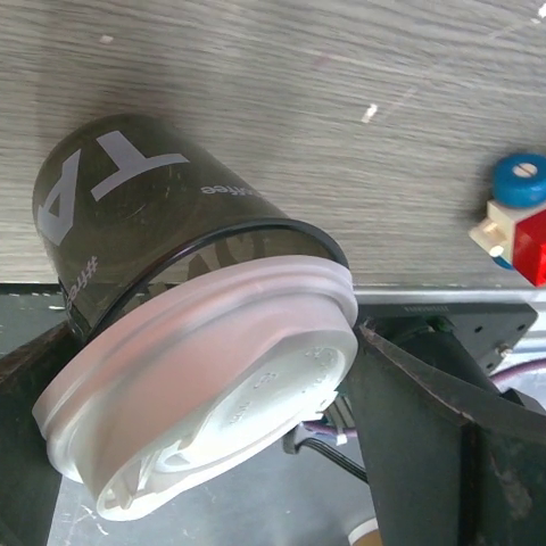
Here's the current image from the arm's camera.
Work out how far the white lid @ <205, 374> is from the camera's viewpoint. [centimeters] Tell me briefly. The estimated depth of the white lid @ <205, 374> from the camera is 9.5 cm.
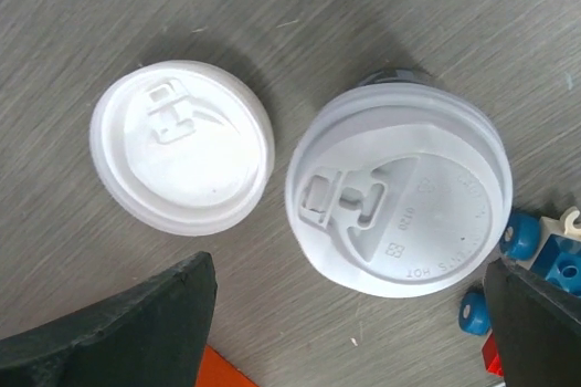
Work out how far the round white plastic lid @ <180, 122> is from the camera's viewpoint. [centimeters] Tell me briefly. The estimated depth of the round white plastic lid @ <180, 122> from the camera is 24.7 cm.
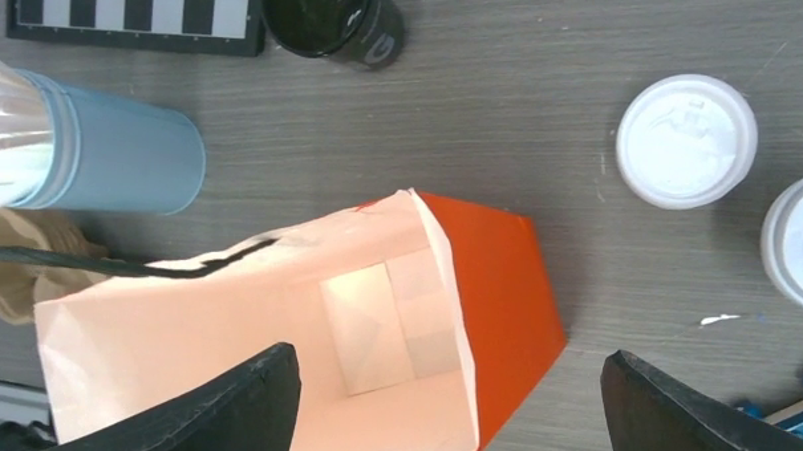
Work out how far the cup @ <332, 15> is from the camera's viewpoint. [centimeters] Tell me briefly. The estimated depth of the cup @ <332, 15> from the camera is 45.9 cm.
